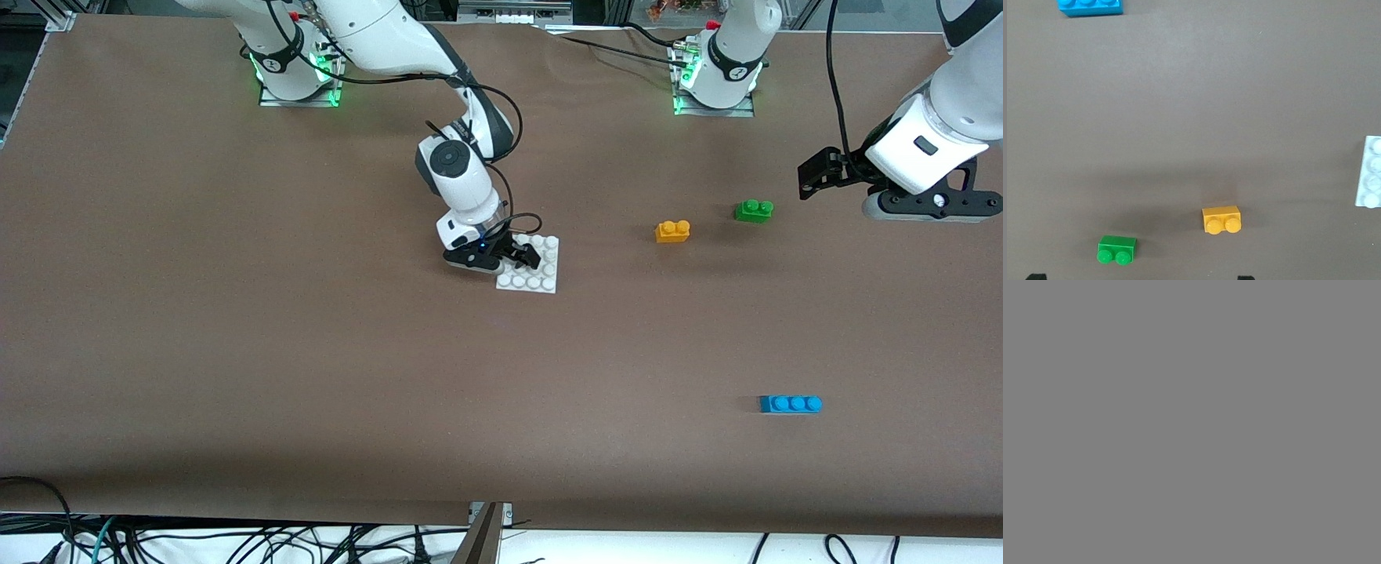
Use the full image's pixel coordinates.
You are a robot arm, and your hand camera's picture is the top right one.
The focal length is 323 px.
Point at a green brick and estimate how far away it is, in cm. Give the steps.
Location: (1117, 251)
Endpoints: (1097, 248), (1135, 252)
Apparent size = sqrt((1135 - 1097)**2 + (252 - 248)**2) = 38 px
Real size ~ 6.6 cm
Depth = focal length * real size / apparent size = 323 * 6.6 / 38 = 56.1 cm
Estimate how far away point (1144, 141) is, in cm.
56.1
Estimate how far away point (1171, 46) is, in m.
0.529
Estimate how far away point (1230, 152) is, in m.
0.561
